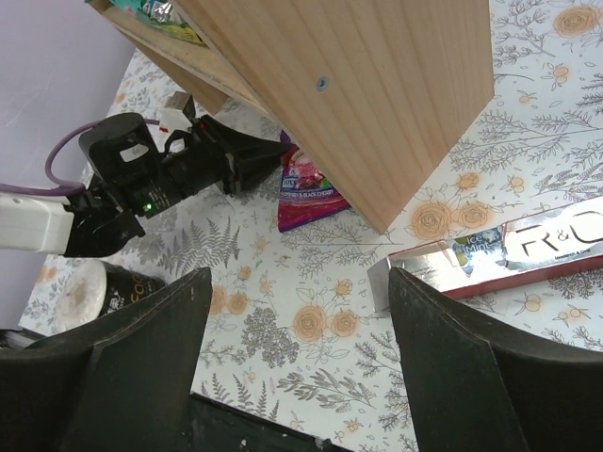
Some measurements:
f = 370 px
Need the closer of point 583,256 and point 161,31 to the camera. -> point 583,256
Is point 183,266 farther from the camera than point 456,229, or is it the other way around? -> point 183,266
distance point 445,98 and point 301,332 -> ~28.0 centimetres
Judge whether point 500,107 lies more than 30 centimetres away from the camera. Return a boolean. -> true
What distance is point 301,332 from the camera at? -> ~41.2 centimetres
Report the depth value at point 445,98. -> ~34.1 centimetres
